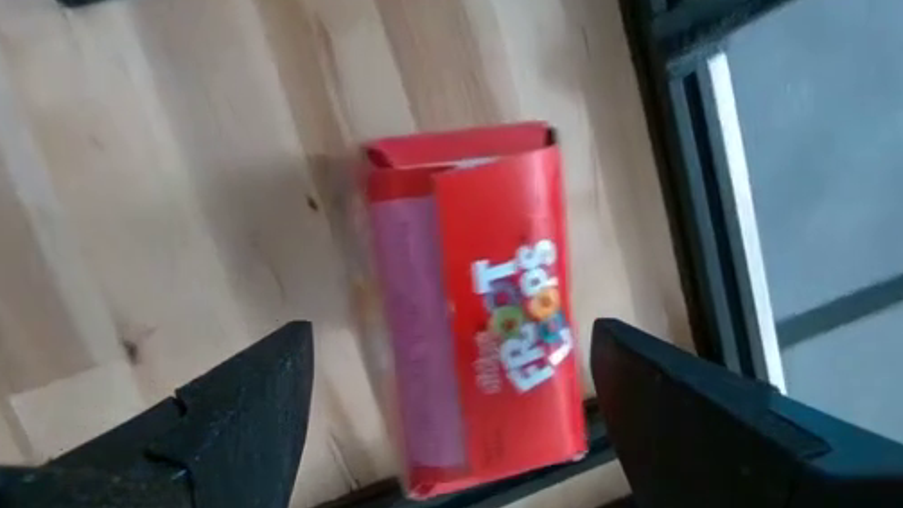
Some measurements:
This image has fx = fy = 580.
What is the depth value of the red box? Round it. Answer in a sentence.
Measured from the camera, the red box is 11 cm away.

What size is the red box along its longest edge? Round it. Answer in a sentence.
In the real world, the longest dimension of the red box is about 7 cm.

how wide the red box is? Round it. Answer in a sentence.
A grasp on the red box requires a jaw opening of about 4 cm.

